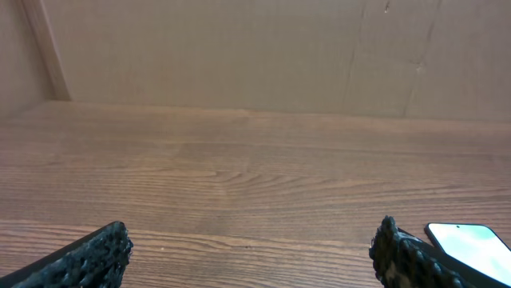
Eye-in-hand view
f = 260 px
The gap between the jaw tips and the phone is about 32.4 cm.
